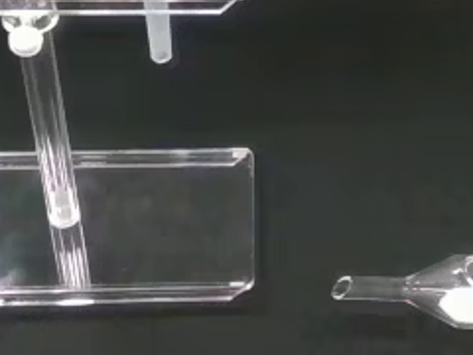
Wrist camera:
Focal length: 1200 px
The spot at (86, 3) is 7 inches above the work surface.
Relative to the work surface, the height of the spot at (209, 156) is 0 inches.
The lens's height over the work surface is 20 inches.
